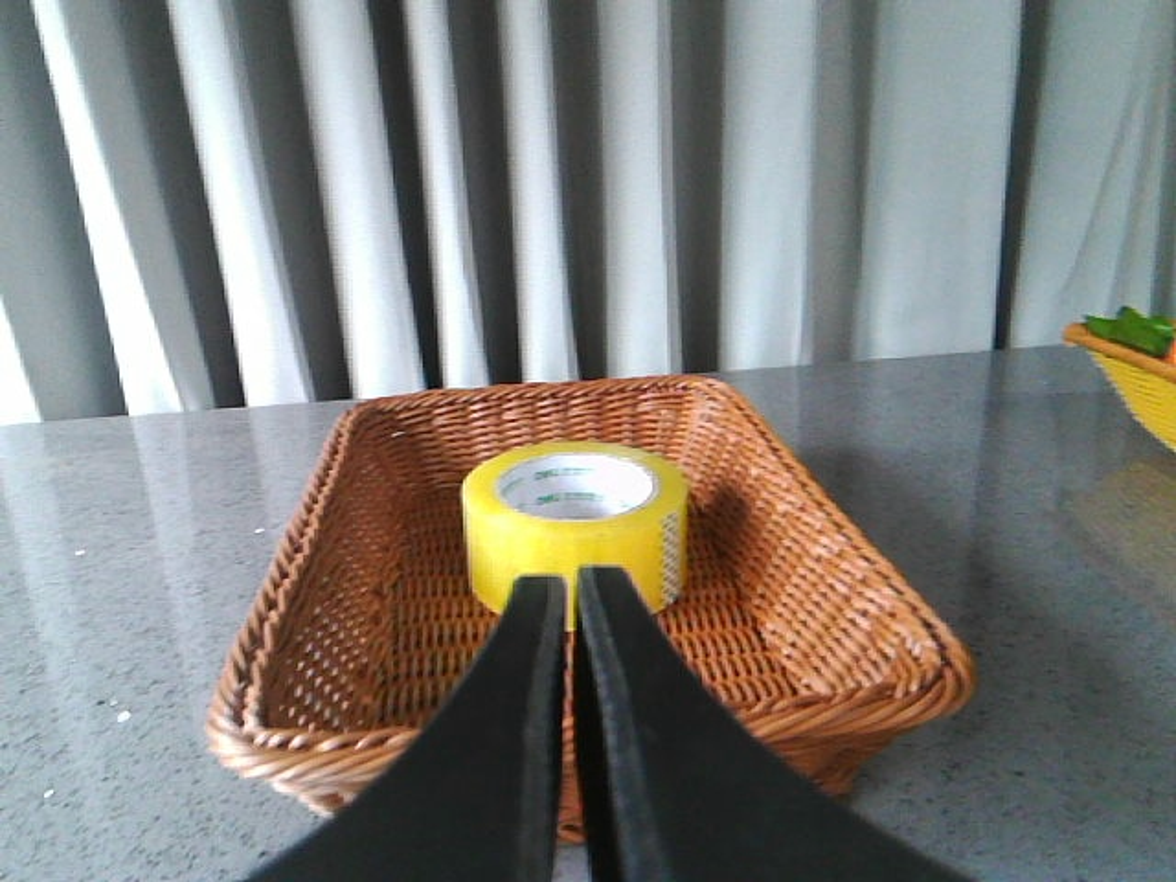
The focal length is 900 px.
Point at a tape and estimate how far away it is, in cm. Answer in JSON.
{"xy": [557, 506], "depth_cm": 48.4}
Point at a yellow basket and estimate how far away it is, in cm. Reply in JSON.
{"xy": [1142, 377], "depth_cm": 58.6}
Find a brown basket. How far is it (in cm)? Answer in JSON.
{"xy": [802, 629], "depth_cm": 37.8}
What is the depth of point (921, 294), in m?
0.822
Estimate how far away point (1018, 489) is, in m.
0.563
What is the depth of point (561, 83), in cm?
73.7
